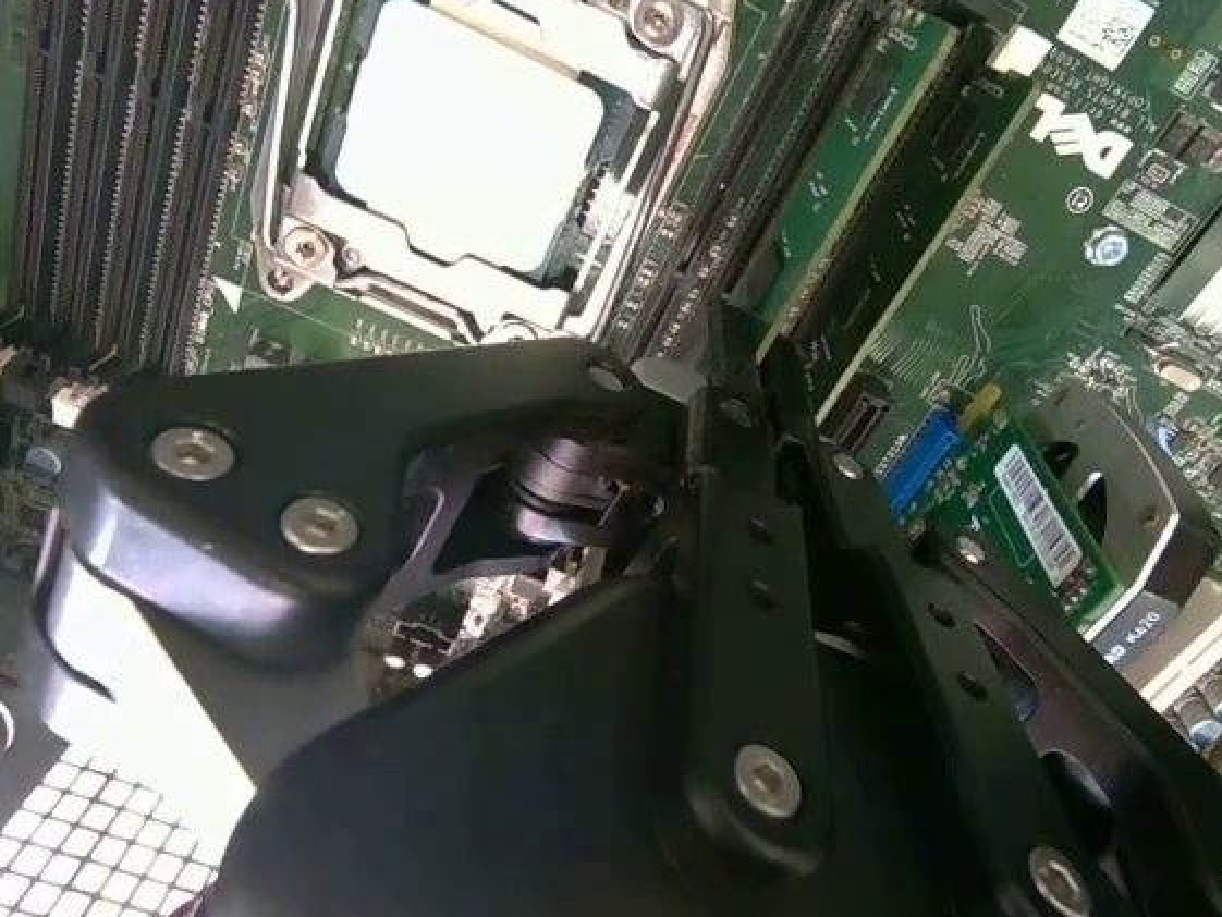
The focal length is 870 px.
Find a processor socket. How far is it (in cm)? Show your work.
Position in the image: (497, 81)
Edges: (279, 82), (687, 150)
Apparent span = sqrt((687 - 279)^2 + (150 - 82)^2) = 414 px
True span: about 7.8 cm
Distance from the camera = focal length * true span / apparent span = 870 * 7.8 / 414 = 16.4 cm
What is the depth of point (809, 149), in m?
0.163
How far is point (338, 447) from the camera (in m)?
0.083
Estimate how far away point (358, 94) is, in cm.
15.8
